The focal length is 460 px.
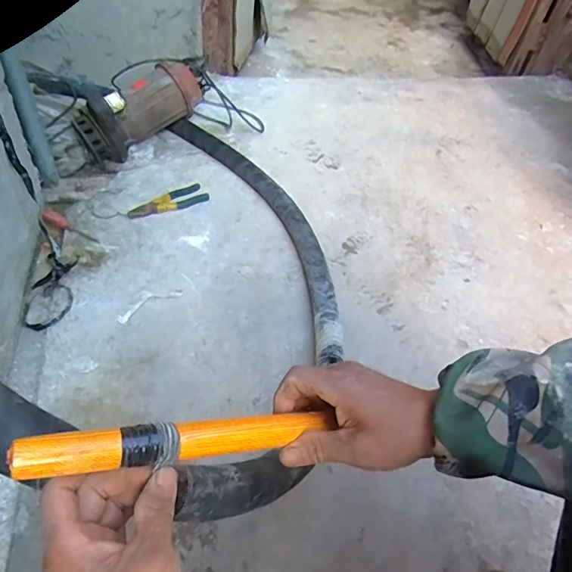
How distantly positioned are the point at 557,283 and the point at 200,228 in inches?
32.79

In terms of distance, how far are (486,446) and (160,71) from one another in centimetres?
117.5

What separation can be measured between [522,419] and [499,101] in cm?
156.9

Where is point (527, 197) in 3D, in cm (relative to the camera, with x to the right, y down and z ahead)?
(65.5, -23.9, 125.4)

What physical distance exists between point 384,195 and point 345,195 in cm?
10.6

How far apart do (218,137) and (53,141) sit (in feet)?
1.349

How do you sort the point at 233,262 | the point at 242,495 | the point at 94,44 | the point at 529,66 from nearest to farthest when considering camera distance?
the point at 242,495 → the point at 233,262 → the point at 94,44 → the point at 529,66

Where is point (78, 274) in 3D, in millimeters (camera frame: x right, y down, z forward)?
(-423, -24, 942)

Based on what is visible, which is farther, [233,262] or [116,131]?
[116,131]

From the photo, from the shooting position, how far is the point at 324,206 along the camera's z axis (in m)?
1.169

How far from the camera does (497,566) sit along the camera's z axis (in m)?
0.665

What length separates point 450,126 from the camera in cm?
144.7

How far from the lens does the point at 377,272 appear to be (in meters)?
1.052

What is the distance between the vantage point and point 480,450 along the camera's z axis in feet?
1.020

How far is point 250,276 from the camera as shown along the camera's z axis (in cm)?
98.6

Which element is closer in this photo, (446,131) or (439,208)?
(439,208)

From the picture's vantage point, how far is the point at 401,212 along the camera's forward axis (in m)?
1.175

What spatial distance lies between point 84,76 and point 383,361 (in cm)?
120.7

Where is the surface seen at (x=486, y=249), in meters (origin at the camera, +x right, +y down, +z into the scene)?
(0.489, -0.089, 1.127)

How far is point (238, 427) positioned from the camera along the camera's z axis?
1.082 ft

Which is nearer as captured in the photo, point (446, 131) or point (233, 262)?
point (233, 262)

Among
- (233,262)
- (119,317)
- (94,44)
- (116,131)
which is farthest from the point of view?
(94,44)

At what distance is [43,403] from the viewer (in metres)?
0.759
